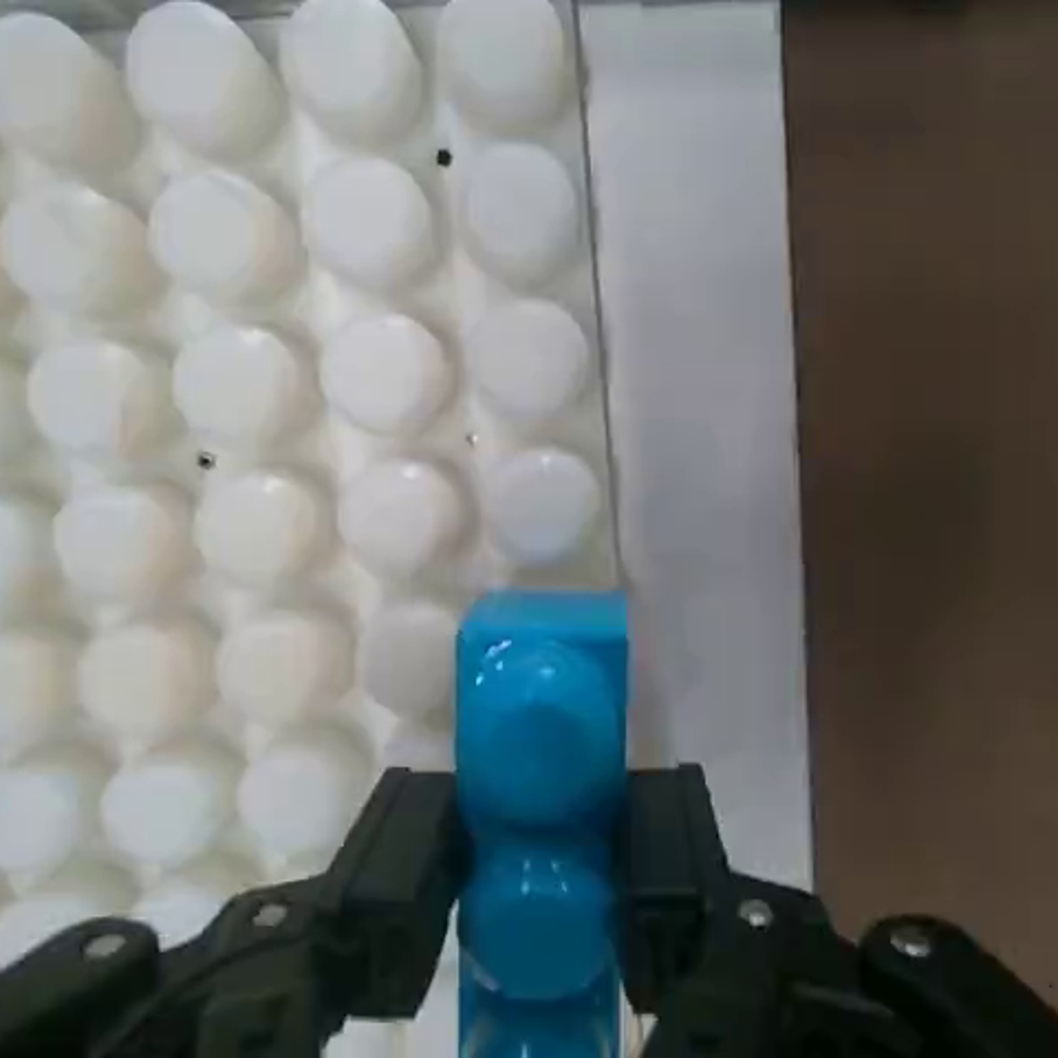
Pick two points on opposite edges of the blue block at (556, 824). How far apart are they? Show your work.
True size ≈ 2.3 cm
Edges: (464, 822), (614, 826)
Size in the image = √((614 − 464)² + (826 − 822)²) = 150 px
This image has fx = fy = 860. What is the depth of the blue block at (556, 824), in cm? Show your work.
Depth = focal length × true size ÷ size in the image = 860 × 2.3 ÷ 150 = 13.2 cm
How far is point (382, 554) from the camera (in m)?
0.19
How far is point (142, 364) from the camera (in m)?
0.18
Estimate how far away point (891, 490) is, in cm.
21.6
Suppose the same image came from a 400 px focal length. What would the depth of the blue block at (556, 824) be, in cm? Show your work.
Depth = focal length × true size ÷ size in the image = 400 × 2.3 ÷ 150 = 6.1 cm
